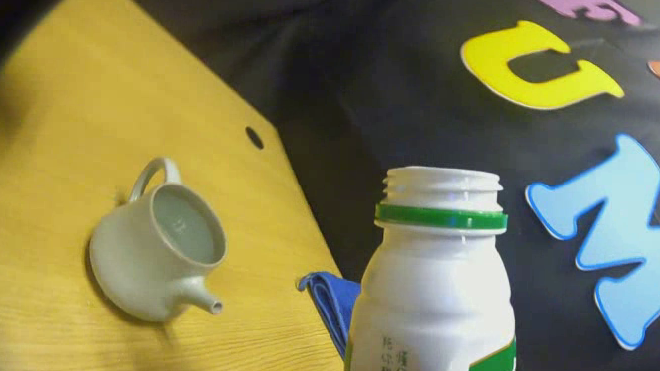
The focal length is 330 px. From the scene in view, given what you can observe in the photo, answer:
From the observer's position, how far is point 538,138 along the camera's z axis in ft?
1.49

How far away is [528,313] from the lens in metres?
0.36

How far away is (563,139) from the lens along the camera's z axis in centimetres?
43.6

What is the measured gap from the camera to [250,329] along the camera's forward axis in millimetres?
268

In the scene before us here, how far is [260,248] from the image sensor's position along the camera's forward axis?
1.311ft

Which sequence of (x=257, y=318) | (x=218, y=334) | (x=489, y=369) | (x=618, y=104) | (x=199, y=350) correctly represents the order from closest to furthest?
(x=489, y=369), (x=199, y=350), (x=218, y=334), (x=257, y=318), (x=618, y=104)

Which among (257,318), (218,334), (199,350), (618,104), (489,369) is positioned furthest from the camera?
(618,104)

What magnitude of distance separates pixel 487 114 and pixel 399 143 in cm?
17.2

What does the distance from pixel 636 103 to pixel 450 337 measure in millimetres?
730

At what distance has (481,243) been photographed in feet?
0.24

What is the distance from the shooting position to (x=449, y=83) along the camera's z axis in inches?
22.65

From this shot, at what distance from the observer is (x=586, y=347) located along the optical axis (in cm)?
29.5

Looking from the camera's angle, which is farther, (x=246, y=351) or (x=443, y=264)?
(x=246, y=351)

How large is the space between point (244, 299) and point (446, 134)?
0.44m

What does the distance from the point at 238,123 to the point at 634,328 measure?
82.9cm

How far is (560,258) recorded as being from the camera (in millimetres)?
365

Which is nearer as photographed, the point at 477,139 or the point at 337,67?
the point at 477,139

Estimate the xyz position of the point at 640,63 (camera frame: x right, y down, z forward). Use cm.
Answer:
(69.1, -42.0, 44.6)

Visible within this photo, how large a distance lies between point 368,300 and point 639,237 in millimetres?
525

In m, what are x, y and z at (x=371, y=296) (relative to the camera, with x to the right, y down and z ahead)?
(0.011, 0.034, 0.081)

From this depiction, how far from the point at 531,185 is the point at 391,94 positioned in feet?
1.13

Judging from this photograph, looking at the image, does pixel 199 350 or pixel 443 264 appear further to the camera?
pixel 199 350

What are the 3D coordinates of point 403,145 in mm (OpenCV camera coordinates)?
(129, -85, 560)
